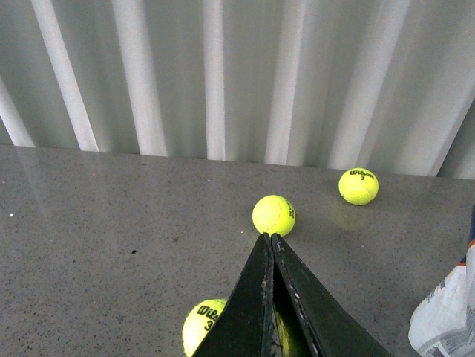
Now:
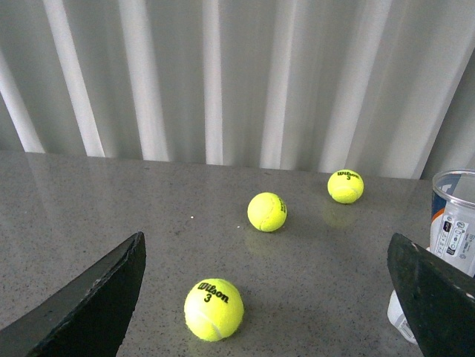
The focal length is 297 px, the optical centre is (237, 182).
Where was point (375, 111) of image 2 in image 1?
[392, 103]
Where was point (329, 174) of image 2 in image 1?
[339, 171]
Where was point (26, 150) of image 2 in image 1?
[15, 144]
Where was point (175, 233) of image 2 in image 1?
[173, 239]
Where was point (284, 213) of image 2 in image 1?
[293, 218]
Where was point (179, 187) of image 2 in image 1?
[179, 185]
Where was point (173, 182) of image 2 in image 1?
[172, 180]
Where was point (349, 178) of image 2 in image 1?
[363, 177]
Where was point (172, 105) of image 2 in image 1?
[170, 96]
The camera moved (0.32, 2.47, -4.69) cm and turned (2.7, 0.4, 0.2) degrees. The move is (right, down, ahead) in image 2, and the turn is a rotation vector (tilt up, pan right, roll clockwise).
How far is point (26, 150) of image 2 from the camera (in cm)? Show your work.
In image 1: (15, 144)
Lens distortion: small
Without the rotation = (15, 144) rotated by (-2.7, -0.4, -0.2) degrees = (13, 159)
Disparity in x = 13 - 26 = -13 px
Pixels from centre = 13 - 237 = -224 px
Depth = (focal length * move right - pixels from centre * move ahead) / disparity = (297 * 0.32 - (-224) * (-4.69)) / (-13) = (95.04 - 1050.56) / (-13) = -955.52 / (-13) = 73.5 cm
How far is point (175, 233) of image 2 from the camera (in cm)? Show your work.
In image 1: (173, 239)
Lens distortion: small
Without the rotation = (173, 239) rotated by (-2.7, -0.4, -0.2) degrees = (170, 254)
Disparity in y = 254 - 233 = 21 px
Pixels from centre = 254 - 182 = 72 px
Depth = (focal length * move down - pixels from centre * move ahead) / disparity = (297 * 2.47 - 72 * (-4.69)) / 21 = (733.59 - (-337.68)) / 21 = 1071.27 / 21 = 51.0 cm
